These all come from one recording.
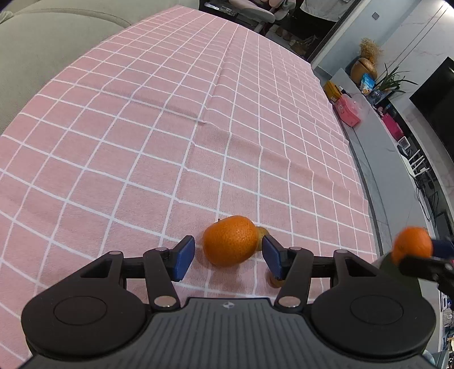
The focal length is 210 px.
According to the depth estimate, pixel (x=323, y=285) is 8.5 inches from the camera.
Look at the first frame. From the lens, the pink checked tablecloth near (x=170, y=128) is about 9.3 inches away.
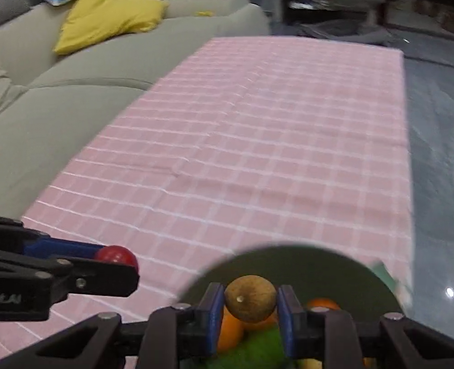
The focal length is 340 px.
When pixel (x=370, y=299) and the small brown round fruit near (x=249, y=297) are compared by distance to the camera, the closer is the small brown round fruit near (x=249, y=297).
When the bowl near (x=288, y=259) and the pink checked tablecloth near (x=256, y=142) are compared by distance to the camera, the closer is the bowl.
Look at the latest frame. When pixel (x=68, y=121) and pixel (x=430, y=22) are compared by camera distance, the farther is pixel (x=430, y=22).
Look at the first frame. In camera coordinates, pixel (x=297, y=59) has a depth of 27.8 inches.
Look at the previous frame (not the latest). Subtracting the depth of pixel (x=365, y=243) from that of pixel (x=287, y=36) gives 100.8 inches.
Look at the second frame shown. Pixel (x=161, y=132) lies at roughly 24.7 inches from the camera.
